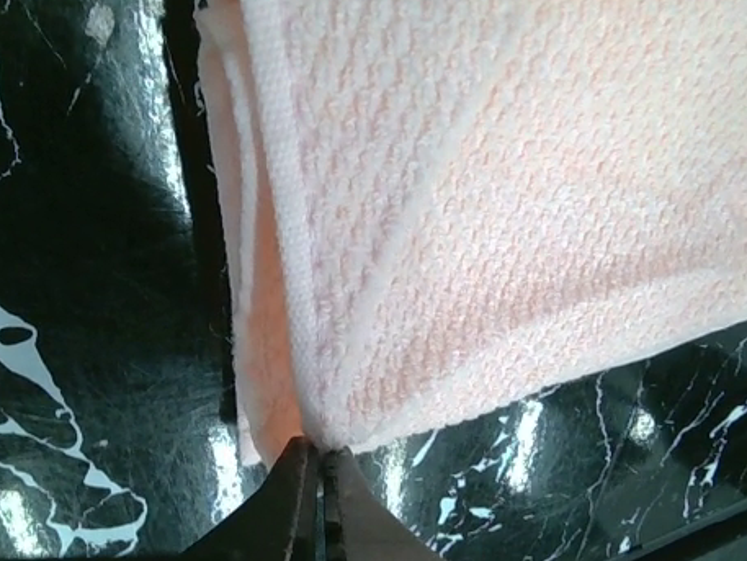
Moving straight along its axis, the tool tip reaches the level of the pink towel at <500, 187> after 1.9 inches.
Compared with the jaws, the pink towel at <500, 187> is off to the right.
